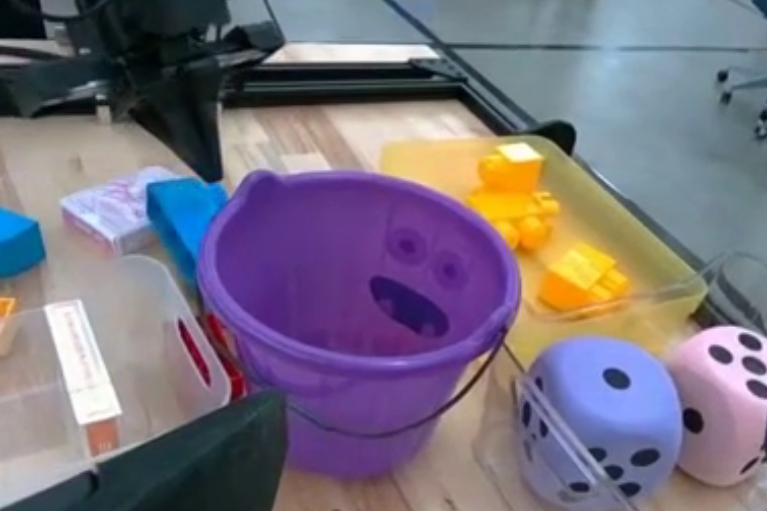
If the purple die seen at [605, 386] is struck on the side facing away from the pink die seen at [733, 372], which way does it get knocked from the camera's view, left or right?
Right

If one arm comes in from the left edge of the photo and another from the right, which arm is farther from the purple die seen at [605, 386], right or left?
Left

